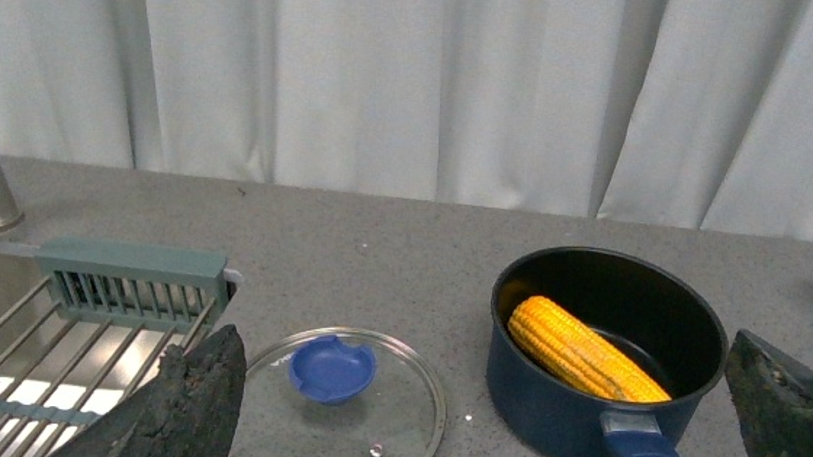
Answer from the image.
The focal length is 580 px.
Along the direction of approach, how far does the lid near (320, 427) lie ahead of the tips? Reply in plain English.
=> The lid near (320, 427): 22.3cm.
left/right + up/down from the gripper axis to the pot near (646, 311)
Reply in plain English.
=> The gripper should go 17.7cm to the right and 23.1cm down.
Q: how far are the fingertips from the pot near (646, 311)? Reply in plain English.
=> 43.1cm, roughly.
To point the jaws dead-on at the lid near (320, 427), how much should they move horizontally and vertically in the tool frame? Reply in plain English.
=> Go 8.9cm to the left and 26.5cm down.
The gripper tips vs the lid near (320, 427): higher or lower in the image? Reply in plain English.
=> The gripper tips are higher in the image.
